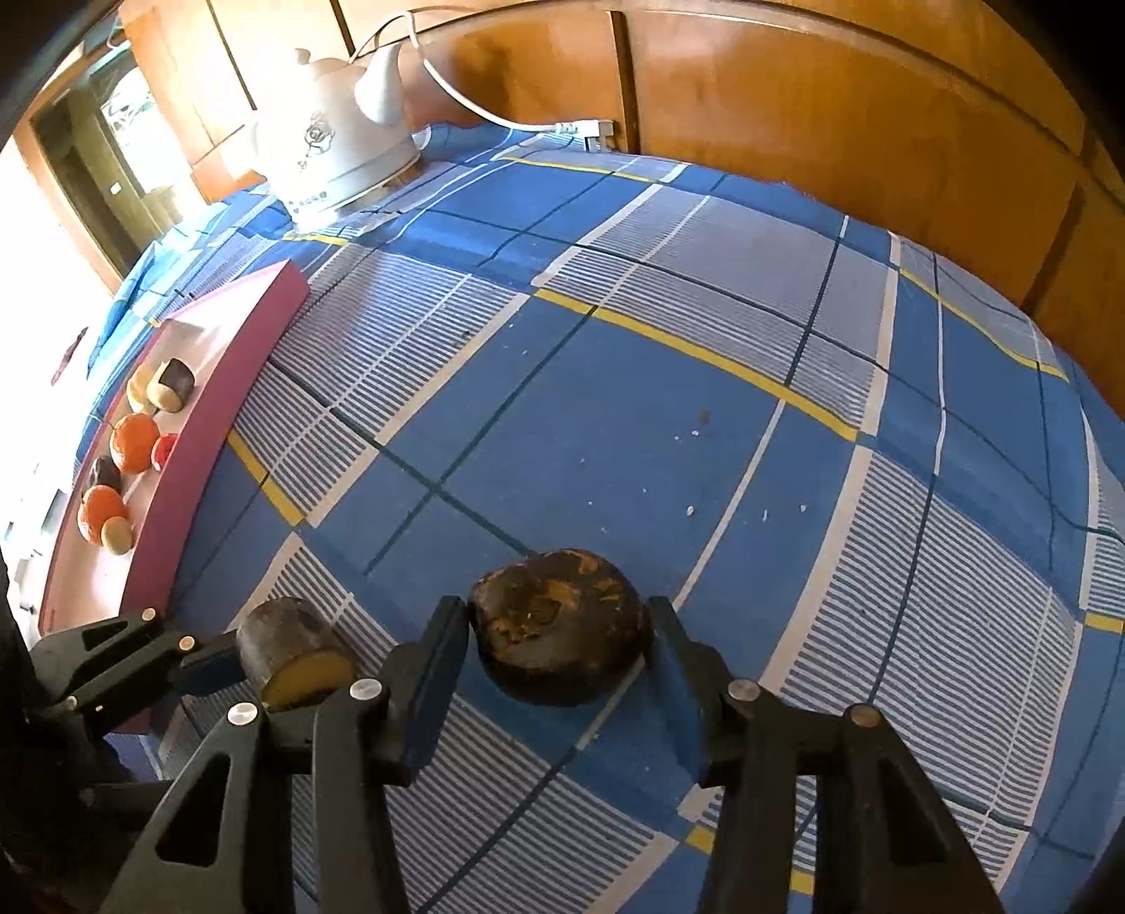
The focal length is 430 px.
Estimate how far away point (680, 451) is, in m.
0.15
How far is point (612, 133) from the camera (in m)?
0.29
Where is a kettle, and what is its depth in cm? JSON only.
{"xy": [314, 166], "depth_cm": 25.4}
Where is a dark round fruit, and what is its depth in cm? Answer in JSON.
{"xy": [560, 623], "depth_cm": 10.5}
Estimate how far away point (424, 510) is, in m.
0.16
